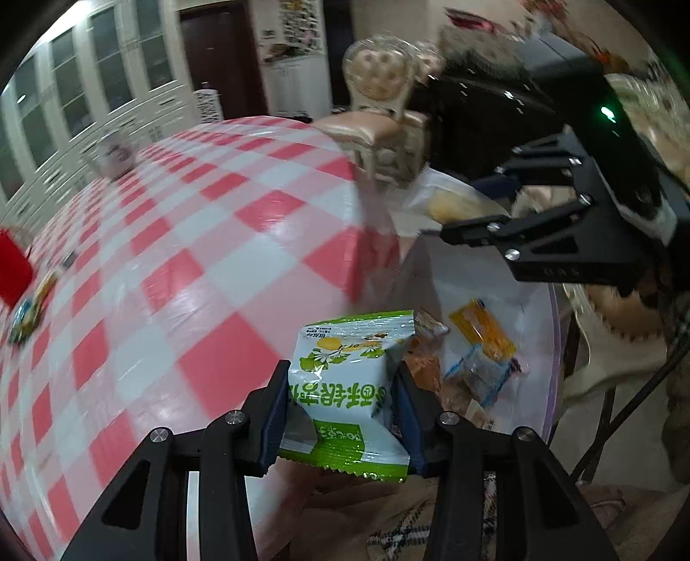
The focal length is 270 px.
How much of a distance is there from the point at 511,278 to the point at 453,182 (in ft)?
1.043

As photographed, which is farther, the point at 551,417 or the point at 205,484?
the point at 551,417

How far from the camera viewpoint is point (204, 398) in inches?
5.25

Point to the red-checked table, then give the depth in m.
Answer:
(172, 241), 0.235 m

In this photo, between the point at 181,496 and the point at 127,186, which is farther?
the point at 127,186

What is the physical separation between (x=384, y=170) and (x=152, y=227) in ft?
6.182

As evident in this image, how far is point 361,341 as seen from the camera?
0.110m

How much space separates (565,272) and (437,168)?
2053 mm

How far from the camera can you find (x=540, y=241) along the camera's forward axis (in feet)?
0.351

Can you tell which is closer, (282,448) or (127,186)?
(282,448)

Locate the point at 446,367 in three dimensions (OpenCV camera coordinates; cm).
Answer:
(16.3, 10.5, 37.0)

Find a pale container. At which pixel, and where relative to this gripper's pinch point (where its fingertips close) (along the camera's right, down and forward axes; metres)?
(541, 327), offset (0.320, 0.013, 0.200)

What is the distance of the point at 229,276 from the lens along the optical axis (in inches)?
7.53

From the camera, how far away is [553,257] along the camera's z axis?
0.100 m

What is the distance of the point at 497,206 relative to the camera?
0.165 meters

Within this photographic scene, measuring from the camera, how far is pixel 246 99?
2600 millimetres

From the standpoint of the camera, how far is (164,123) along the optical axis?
4.953 feet

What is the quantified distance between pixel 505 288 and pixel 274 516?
483 mm

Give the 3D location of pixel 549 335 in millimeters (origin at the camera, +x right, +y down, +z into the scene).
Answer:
(305, 54, 294)
